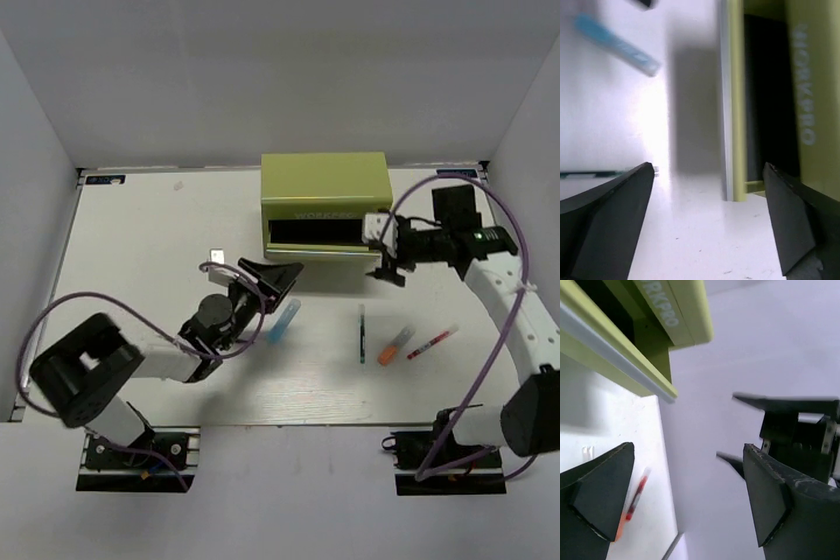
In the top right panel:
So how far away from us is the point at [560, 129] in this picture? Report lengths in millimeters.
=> Roughly 303 millimeters
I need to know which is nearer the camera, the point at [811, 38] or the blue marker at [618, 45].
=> The point at [811, 38]
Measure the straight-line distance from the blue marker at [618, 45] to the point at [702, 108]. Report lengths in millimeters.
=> Roughly 146 millimeters
